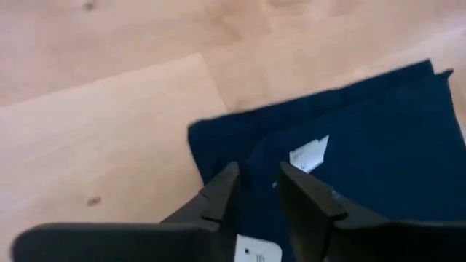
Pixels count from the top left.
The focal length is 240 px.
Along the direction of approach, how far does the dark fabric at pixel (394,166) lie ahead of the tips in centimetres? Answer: 7.6 cm
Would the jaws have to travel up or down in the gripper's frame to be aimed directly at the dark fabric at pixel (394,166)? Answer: down
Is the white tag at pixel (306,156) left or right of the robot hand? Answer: right
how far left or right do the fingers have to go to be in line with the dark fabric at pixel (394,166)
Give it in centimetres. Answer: right 12.1 cm
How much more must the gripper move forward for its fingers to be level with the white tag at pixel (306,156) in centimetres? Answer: 5.0 cm
